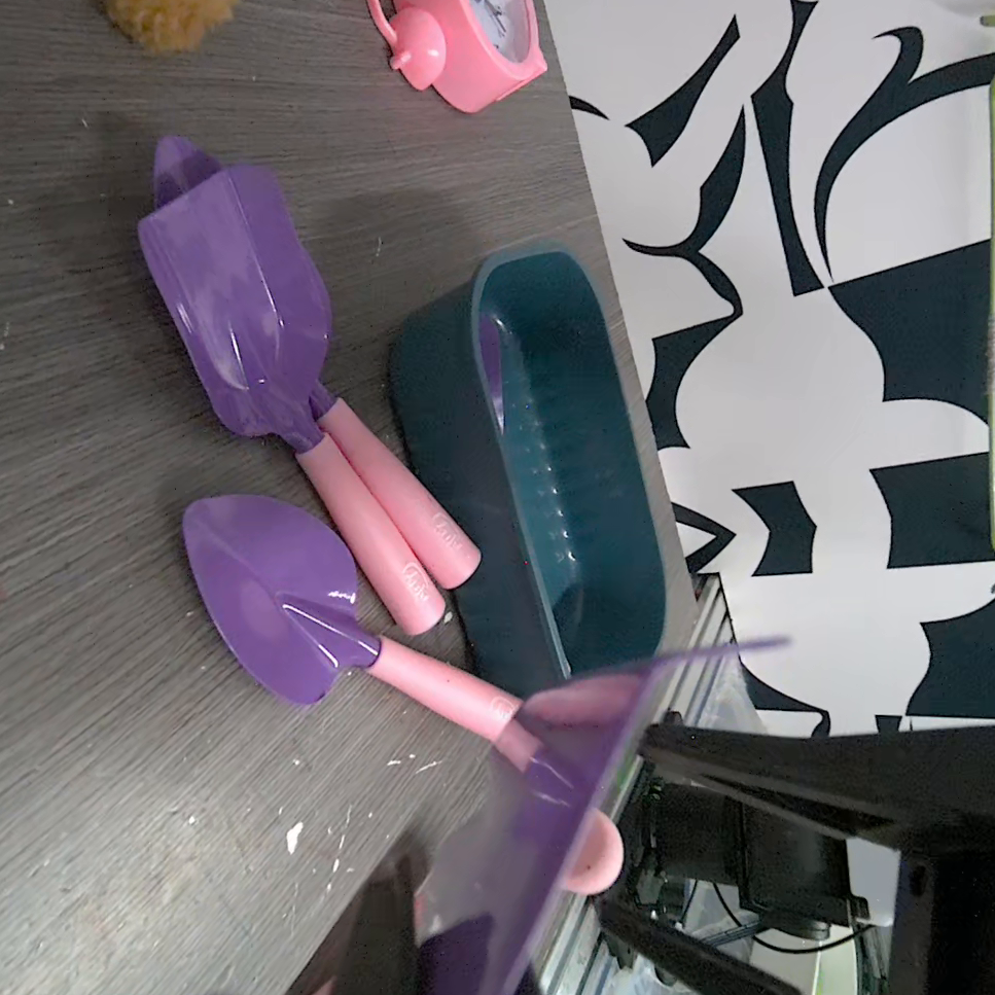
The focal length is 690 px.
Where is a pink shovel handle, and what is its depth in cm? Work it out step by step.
Position in the image: (434, 537)
Edges: (333, 406), (468, 579)
Size in pixels = √((468 - 333)² + (579 - 406)²) = 219 px
Physical size ≈ 10.1 cm
Depth = focal length · physical size / size in pixels = 690 · 10.1 / 219 = 31.8 cm
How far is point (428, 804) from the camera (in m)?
0.349
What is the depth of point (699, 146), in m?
0.641
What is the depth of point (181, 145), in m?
0.250
